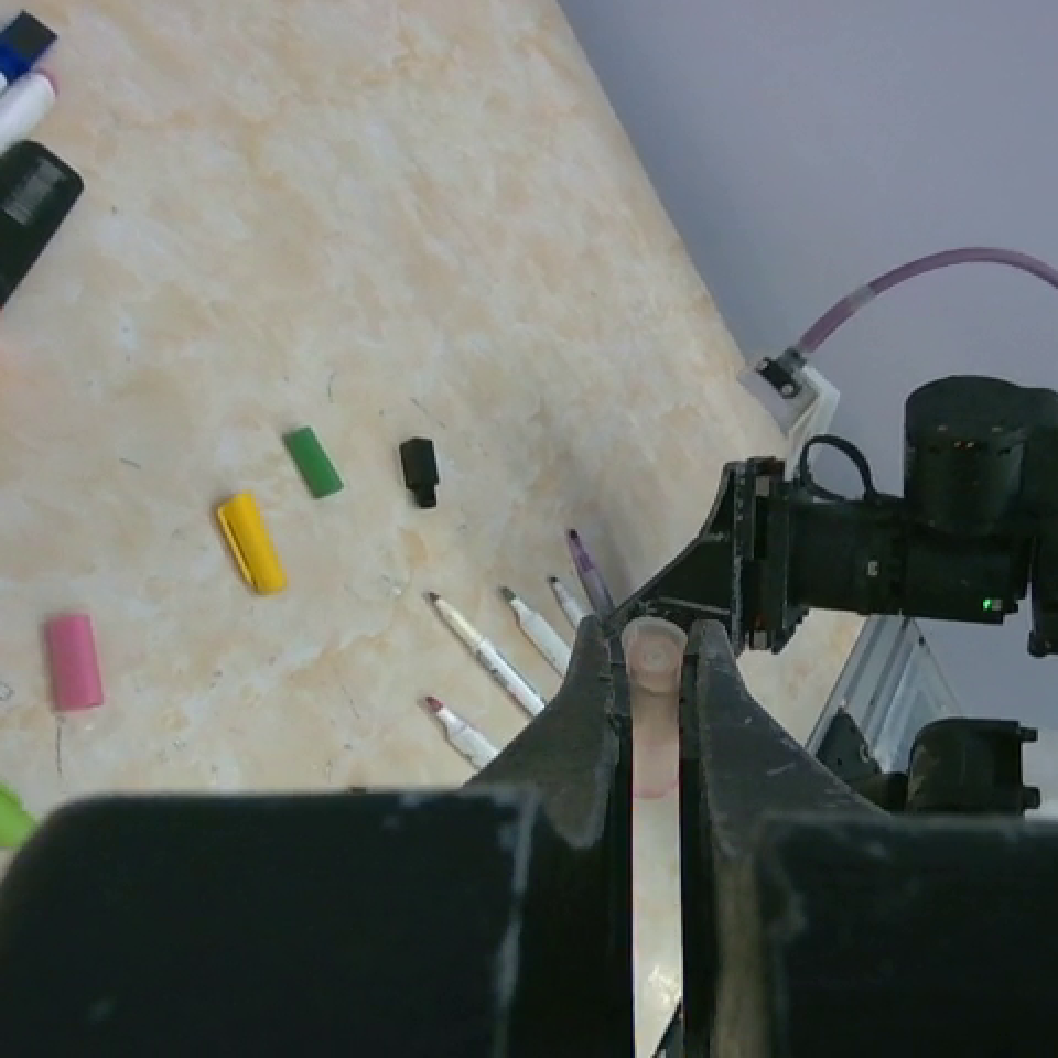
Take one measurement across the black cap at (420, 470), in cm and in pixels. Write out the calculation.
Real size ≈ 3.4 cm
Edges: (414, 439), (427, 508)
Apparent size = √((427 - 414)² + (508 - 439)²) = 70 px
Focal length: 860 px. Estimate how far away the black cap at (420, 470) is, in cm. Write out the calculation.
Distance from the camera = focal length × real size / apparent size = 860 × 3.4 / 70 = 41.8 cm
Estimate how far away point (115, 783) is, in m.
0.28
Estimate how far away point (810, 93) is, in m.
0.70
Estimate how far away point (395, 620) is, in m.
0.39
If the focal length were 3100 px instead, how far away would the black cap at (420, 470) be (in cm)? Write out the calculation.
Distance from the camera = focal length × real size / apparent size = 3100 × 3.4 / 70 = 150.6 cm
